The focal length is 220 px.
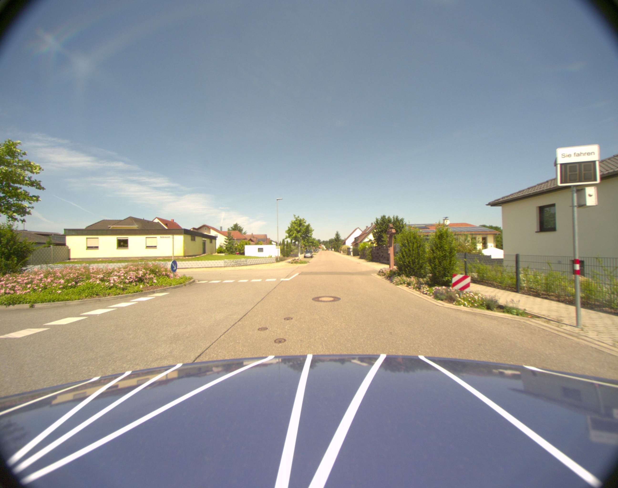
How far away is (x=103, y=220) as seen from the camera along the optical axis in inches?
1657

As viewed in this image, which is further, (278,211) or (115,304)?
(278,211)

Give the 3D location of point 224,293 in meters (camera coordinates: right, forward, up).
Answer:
(-3.43, 8.69, -1.88)

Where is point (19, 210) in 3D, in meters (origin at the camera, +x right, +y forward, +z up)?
(-16.49, 12.31, 2.06)

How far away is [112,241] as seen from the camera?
81.3ft

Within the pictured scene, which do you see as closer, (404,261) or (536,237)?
(404,261)

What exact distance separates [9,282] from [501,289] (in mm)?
18278

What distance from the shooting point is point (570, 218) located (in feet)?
33.1

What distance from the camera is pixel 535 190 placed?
40.1ft

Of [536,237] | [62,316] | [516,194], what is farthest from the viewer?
[516,194]

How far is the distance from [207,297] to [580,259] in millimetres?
16095

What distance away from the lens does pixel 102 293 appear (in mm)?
7753

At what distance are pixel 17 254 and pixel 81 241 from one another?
19717 millimetres

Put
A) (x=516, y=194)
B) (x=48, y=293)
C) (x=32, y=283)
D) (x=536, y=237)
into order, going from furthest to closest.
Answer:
(x=516, y=194) > (x=536, y=237) > (x=32, y=283) > (x=48, y=293)

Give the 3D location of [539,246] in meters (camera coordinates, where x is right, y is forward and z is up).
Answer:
(12.23, 11.58, 0.00)

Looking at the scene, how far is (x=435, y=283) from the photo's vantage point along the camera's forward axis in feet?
24.1

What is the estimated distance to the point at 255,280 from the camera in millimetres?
12116

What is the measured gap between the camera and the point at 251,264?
2275cm

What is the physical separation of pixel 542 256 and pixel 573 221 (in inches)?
85.3

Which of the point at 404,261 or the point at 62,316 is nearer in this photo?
the point at 62,316

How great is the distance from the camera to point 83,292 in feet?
24.6

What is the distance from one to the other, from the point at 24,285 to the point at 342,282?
1185cm

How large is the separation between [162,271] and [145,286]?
167 cm
